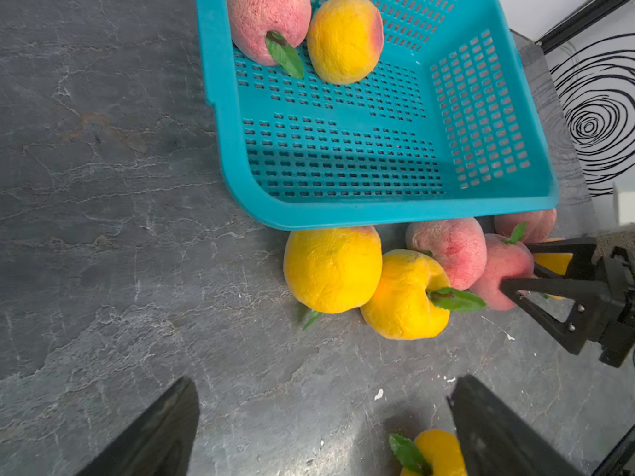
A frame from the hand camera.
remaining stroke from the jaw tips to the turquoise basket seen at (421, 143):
13 inches.
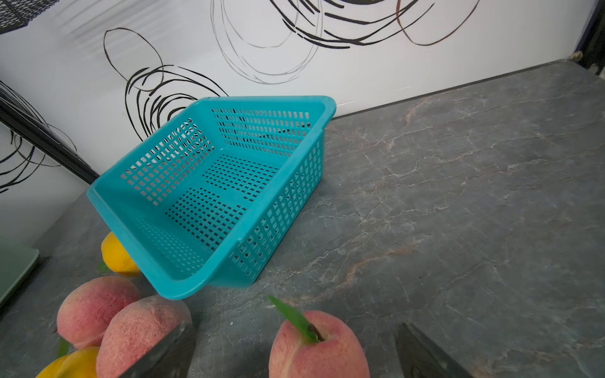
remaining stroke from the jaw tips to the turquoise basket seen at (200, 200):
11 inches.
